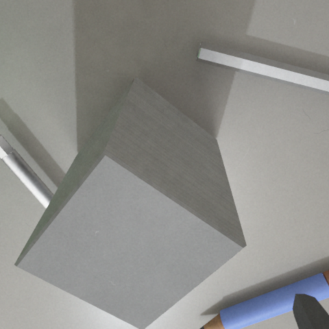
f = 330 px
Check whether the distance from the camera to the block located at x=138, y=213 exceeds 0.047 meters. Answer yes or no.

Yes

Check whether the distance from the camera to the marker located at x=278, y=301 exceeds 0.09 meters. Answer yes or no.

Yes

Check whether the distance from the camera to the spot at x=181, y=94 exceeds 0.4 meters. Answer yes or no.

No

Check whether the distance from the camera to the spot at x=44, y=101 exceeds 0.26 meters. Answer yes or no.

No

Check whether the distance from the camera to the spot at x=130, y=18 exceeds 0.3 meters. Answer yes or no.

No

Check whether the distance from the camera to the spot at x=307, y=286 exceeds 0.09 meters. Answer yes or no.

Yes

